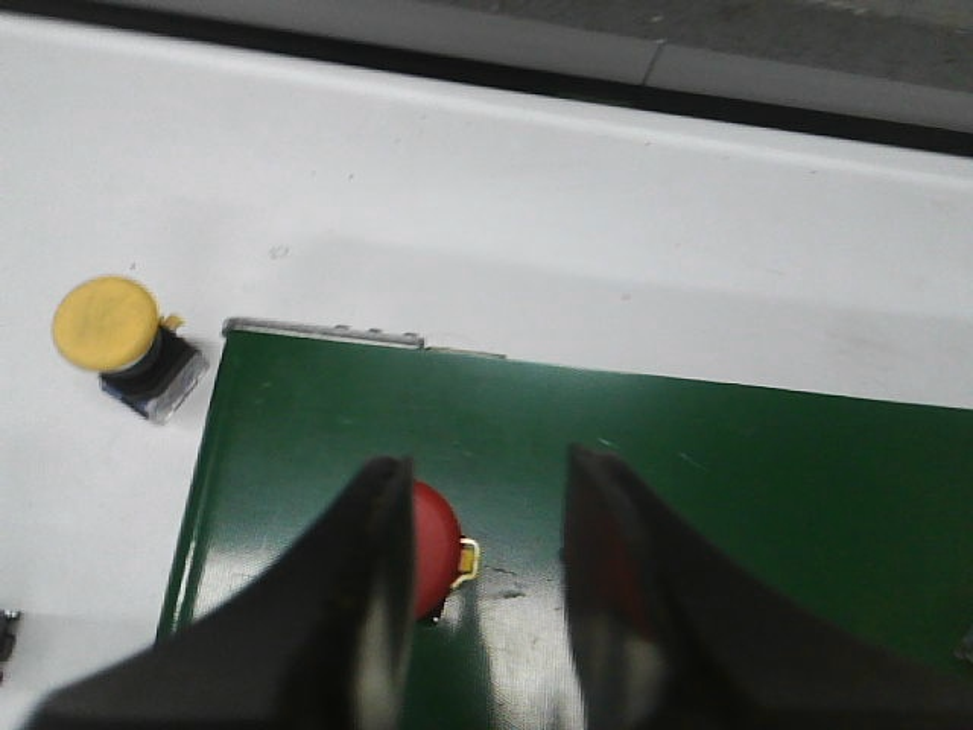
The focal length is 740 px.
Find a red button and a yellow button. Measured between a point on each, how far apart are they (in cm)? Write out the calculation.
Red button: pixel (437, 525), depth ≈ 25.1 cm
Yellow button: pixel (107, 323), depth ≈ 28.2 cm
Difference in the image plane ≈ 14.3 cm
Depth difference = 28.2 - 25.1 = 3.1 cm
Straight-line distance = sqrt(difference in the image plane^2 + depth difference^2) = sqrt(14.3^2 + 3.1^2) = 14.6 cm
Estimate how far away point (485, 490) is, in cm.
27.7
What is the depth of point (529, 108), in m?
0.421
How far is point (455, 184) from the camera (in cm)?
40.0
